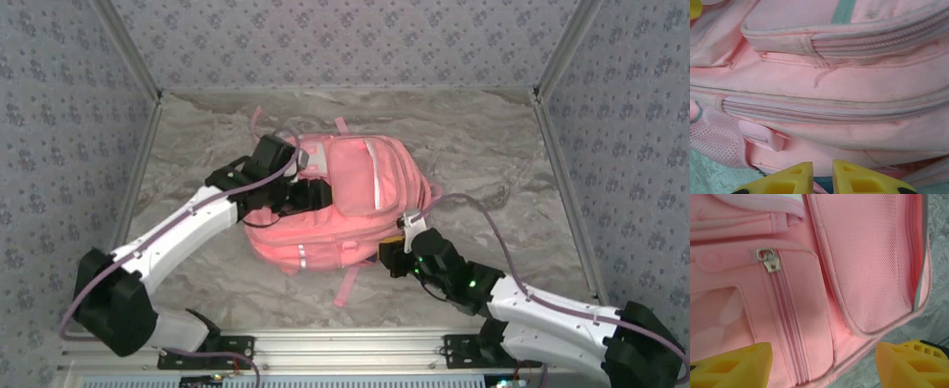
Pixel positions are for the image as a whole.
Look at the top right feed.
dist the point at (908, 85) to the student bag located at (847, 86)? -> About 3.3cm
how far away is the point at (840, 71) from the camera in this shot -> About 11.4cm
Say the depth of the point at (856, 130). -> About 11.2cm
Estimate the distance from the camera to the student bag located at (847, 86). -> About 11.0cm
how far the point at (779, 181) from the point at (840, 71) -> About 7.2cm
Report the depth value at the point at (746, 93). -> About 13.8cm
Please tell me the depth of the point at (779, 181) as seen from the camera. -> About 7.0cm
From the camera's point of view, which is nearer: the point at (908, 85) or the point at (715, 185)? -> The point at (908, 85)
